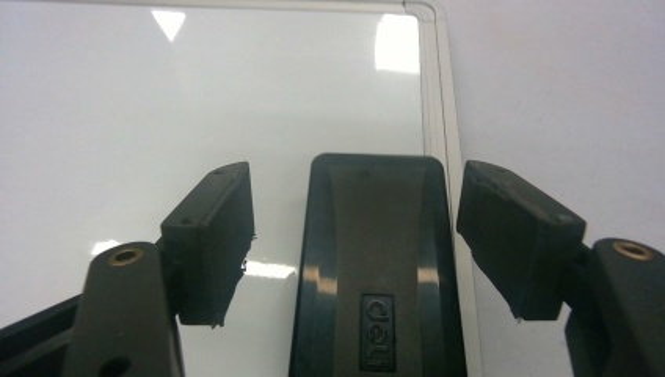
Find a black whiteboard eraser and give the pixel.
(380, 266)
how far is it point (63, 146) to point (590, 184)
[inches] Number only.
10.9
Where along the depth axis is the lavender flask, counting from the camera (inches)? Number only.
Not visible.
